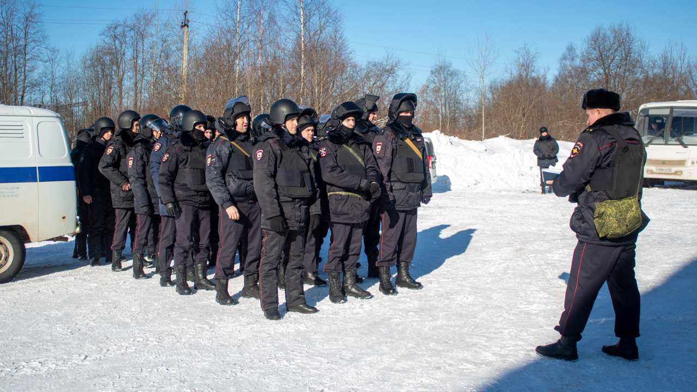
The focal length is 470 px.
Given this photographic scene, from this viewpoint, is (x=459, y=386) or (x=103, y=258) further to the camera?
(x=103, y=258)

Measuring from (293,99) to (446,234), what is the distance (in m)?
9.89

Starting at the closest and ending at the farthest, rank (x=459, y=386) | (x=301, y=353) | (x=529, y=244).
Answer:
(x=459, y=386)
(x=301, y=353)
(x=529, y=244)

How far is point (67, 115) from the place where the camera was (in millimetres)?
35406

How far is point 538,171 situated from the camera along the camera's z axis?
20016 millimetres

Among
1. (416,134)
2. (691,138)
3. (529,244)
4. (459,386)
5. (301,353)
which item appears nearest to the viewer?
(459,386)

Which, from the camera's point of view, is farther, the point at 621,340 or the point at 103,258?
the point at 103,258

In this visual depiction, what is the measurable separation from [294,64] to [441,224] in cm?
1041

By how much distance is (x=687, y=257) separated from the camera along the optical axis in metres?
6.55

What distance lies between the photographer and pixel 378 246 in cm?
829

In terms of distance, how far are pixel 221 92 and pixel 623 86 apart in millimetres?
29957

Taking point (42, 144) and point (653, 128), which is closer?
point (42, 144)

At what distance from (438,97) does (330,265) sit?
1848 inches

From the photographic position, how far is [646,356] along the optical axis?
3656mm

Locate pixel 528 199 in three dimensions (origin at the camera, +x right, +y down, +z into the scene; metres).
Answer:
(5.53, 0.11, 14.41)

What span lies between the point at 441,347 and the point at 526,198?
1170 cm

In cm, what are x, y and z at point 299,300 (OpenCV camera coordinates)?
(-52, 111, 499)

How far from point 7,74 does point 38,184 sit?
26.7 m

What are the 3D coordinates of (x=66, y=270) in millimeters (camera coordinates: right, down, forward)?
(-4322, 1148, 7199)

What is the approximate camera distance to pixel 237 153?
5398 mm

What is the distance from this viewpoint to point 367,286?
6.10 m

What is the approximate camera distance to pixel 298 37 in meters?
19.3

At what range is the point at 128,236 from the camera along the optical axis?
1099 centimetres
